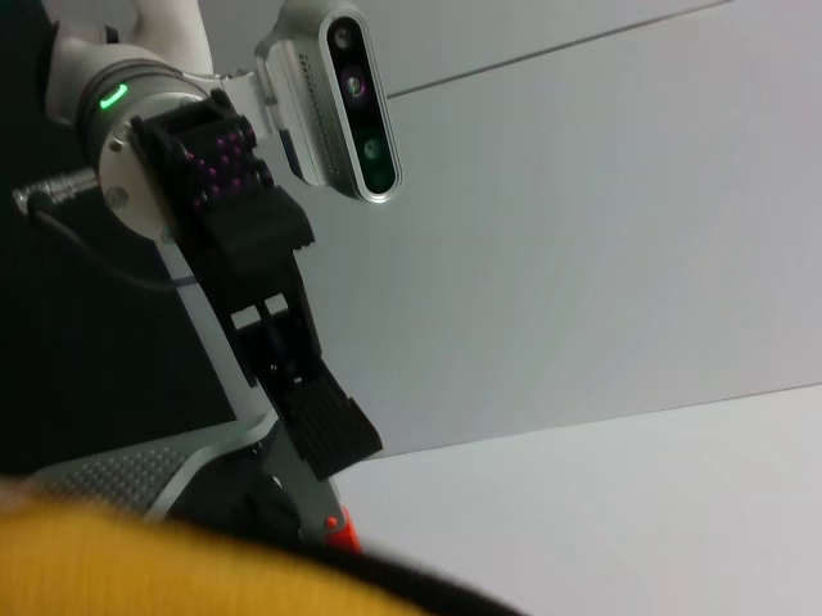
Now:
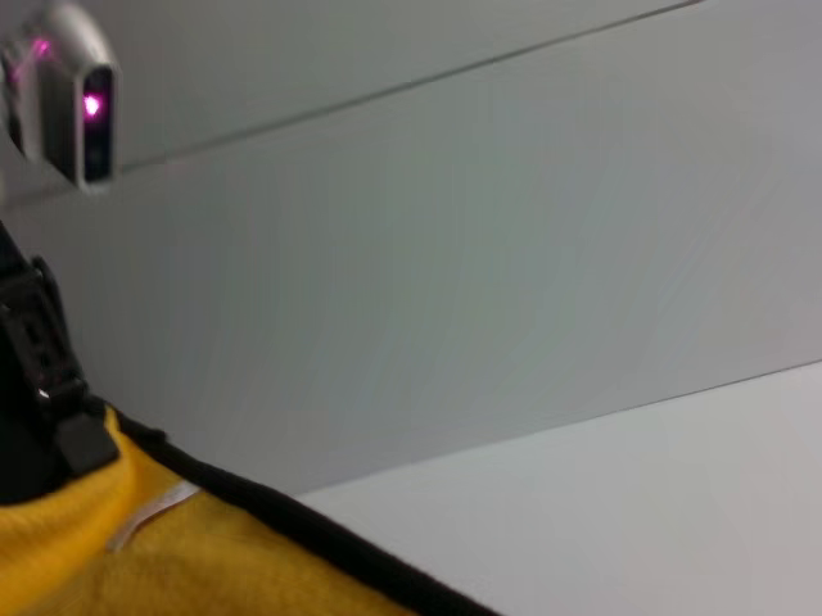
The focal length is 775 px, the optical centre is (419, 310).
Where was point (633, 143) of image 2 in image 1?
[758, 113]
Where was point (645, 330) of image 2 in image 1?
[762, 311]
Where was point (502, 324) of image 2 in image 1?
[611, 297]
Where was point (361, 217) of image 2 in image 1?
[475, 183]
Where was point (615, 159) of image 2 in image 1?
[738, 130]
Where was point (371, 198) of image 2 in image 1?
[486, 164]
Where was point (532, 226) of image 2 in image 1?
[646, 197]
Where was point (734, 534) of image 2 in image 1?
out of view
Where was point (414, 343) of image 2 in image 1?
[520, 312]
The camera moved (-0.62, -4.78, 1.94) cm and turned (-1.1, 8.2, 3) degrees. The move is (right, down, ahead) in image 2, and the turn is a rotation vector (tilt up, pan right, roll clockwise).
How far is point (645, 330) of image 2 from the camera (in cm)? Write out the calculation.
Same point in image 1: (762, 311)
Lens distortion: small
With the camera's turn undone = (762, 311) rotated by (1.1, -8.2, -3) degrees = (636, 282)
Shift in y = 282 − 330 = -48 px
Pixels from centre = 282 − 310 = -28 px
Depth = (focal length × move down − pixels from centre × move ahead) / shift = (775 × (-4.78) − (-28) × 1.94) / (-48) = (-3704.5 − (-54.32)) / (-48) = -3650.18 / (-48) = 76.0 cm
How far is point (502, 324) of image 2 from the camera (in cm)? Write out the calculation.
Same point in image 1: (611, 297)
Lens distortion: small
With the camera's turn undone = (611, 297) rotated by (1.1, -8.2, -3) degrees = (495, 276)
Shift in y = 276 − 324 = -48 px
Pixels from centre = 276 − 310 = -34 px
Depth = (focal length × move down − pixels from centre × move ahead) / shift = (775 × (-4.78) − (-34) × 1.94) / (-48) = (-3704.5 − (-65.96)) / (-48) = -3638.54 / (-48) = 75.8 cm
